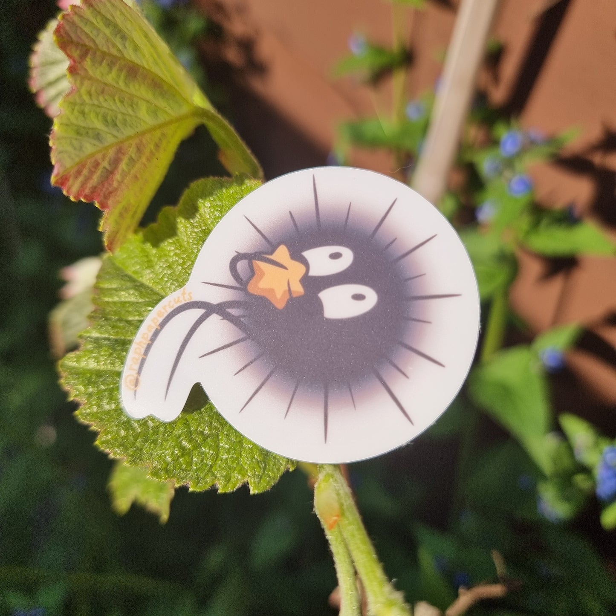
Which sits in front relative to the camera, the red-tinged leaf seen at [48, 70] or the translucent sticker seen at [316, 319]?
[A] the translucent sticker [B] the red-tinged leaf
Answer: [A]
Would you say the green leaf seen at [112, 340] is wider than 0.1 m?
[A] Yes [B] No
Answer: [B]
how wide would u say the translucent sticker seen at [316, 319] is
[A] 0.11 m [B] 0.06 m [C] 0.20 m
Answer: [B]
Estimate depth: the green leaf seen at [112, 340].
[A] 0.41 m [B] 0.23 m [C] 0.13 m [D] 0.07 m
Answer: [C]
